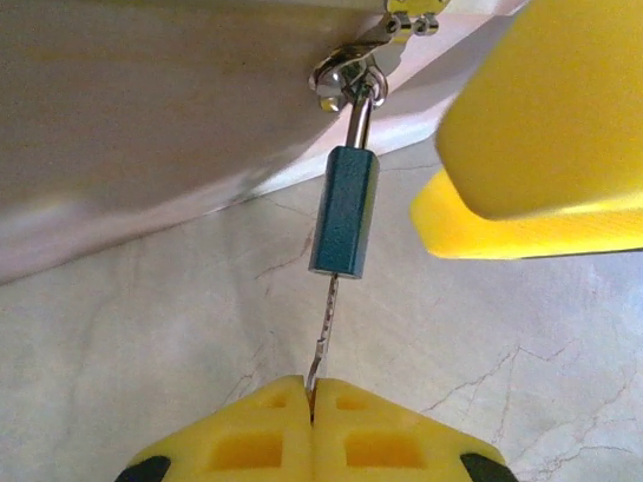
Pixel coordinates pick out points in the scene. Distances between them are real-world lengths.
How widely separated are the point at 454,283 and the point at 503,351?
28 millimetres

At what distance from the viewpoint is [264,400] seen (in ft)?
0.27

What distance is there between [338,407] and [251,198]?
74 mm

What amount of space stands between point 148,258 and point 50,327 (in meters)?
0.03

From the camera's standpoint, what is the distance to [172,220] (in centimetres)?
11.4

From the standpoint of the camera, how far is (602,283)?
0.762 ft

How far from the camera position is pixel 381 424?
2.87 inches

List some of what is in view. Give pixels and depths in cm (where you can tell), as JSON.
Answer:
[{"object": "key", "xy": [328, 311]}, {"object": "padlock", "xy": [345, 209], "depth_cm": 9.1}, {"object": "box", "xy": [116, 100]}]

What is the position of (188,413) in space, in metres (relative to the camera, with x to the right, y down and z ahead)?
(-0.028, 0.037, 0.098)

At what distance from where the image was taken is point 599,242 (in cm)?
10.4

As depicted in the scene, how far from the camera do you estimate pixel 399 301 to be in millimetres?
149

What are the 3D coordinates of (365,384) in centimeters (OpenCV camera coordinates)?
(1.2, 3.9, 12.6)

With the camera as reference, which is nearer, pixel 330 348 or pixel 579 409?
pixel 330 348

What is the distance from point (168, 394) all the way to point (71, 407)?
0.02 m

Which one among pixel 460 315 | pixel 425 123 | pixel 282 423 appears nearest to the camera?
pixel 282 423

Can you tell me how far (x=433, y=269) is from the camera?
16.7 centimetres

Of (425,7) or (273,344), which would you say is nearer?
(425,7)

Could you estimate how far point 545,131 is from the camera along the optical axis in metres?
0.05
